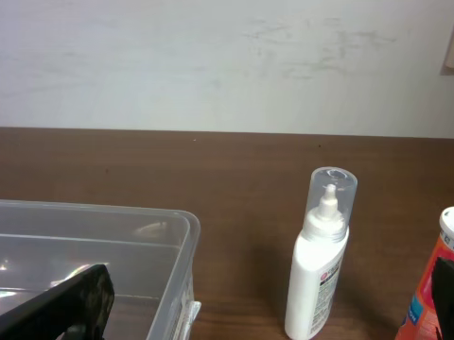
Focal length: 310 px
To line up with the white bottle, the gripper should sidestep right.
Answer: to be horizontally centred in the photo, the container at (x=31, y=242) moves right.
